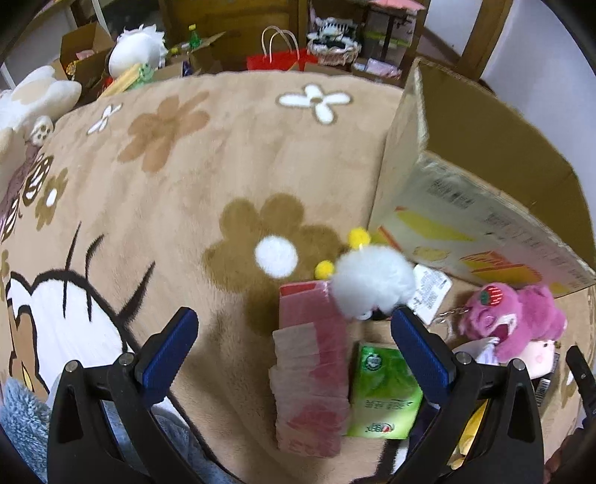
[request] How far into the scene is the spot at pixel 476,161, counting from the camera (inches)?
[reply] 7.5 inches
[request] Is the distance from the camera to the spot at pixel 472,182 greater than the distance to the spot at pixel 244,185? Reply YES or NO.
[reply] NO
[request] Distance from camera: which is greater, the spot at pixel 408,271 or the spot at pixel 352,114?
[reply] the spot at pixel 352,114
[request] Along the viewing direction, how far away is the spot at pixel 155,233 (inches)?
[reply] 7.5 inches
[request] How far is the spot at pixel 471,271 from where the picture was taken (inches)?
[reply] 5.8 inches
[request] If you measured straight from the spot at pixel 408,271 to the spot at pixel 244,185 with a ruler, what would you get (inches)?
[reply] 6.2 inches
